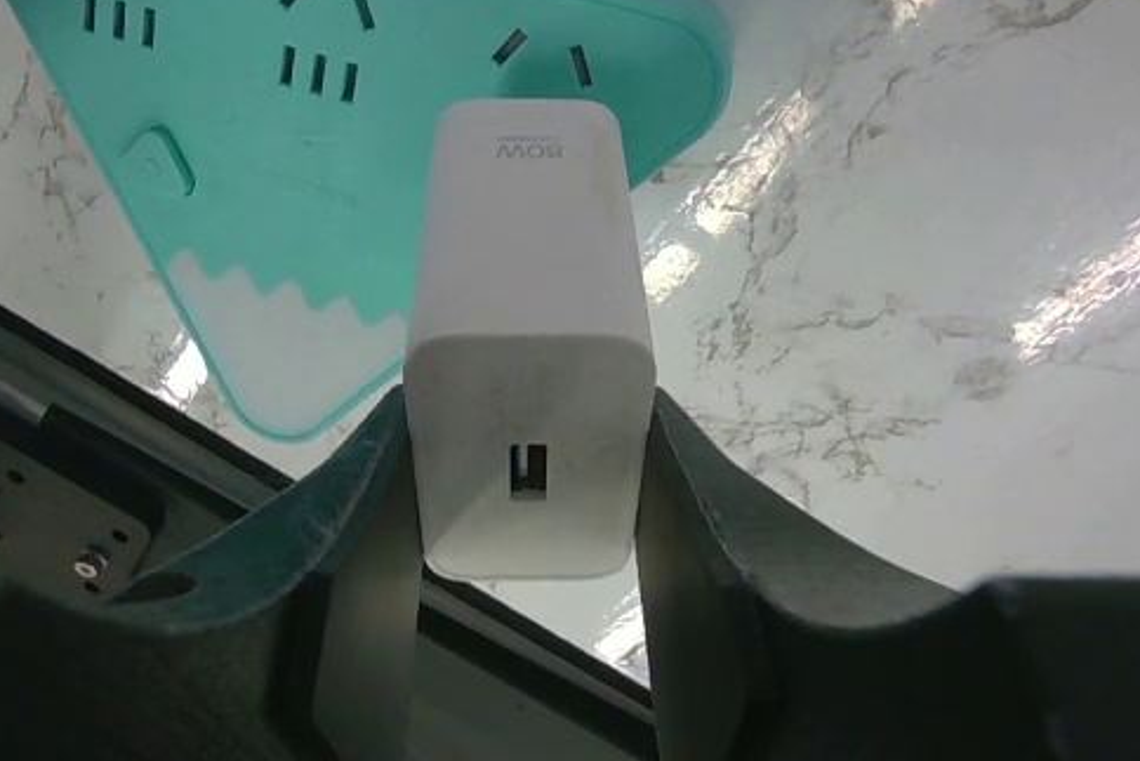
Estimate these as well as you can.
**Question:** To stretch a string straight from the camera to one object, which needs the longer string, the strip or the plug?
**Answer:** the strip

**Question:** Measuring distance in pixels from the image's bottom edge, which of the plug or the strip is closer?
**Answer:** the plug

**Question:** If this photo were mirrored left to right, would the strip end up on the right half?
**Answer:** yes

